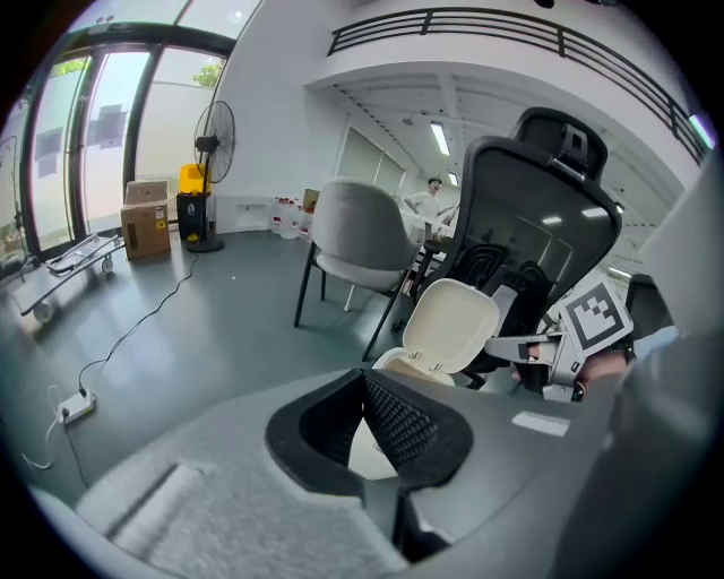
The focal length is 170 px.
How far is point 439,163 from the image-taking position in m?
4.158

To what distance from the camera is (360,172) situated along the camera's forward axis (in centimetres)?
369.2

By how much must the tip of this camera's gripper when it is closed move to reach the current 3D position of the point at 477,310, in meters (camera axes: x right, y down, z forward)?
(0.259, -0.001, 0.232)

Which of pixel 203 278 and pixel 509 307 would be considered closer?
pixel 509 307

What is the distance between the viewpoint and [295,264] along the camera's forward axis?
5.467 ft

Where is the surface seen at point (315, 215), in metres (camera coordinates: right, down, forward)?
(-0.174, -0.277, 0.615)

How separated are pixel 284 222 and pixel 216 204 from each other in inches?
37.24

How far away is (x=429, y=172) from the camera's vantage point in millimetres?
4772

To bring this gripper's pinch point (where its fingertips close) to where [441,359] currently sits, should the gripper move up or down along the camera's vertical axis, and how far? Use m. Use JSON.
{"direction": "down", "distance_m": 0.138}

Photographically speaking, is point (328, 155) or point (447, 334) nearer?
point (447, 334)

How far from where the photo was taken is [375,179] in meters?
4.272

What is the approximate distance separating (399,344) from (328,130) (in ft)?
11.869

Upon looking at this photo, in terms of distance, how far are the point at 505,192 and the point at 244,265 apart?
1.781m

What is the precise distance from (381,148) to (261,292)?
15.485 feet

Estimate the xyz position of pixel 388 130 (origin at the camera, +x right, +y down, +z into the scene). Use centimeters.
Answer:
(69.2, -388.2, 330.4)

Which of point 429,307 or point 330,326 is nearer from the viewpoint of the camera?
point 429,307

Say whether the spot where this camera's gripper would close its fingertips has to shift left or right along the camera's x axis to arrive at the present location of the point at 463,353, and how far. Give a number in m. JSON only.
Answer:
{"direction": "right", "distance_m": 0.250}

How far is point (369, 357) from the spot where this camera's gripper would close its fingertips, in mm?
859

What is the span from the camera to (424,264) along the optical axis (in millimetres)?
800

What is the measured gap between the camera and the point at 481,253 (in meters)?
0.480

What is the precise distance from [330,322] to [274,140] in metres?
2.707

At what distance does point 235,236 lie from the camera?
75.28 inches

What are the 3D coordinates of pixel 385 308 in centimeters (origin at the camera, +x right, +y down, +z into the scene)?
(20.3, 17.1, 138.9)

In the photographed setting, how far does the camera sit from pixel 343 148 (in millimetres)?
2910

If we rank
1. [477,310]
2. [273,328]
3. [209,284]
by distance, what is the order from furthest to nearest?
[209,284] > [273,328] > [477,310]

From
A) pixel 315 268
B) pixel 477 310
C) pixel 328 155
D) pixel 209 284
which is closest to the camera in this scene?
pixel 477 310

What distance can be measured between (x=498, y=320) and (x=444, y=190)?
243.85 inches
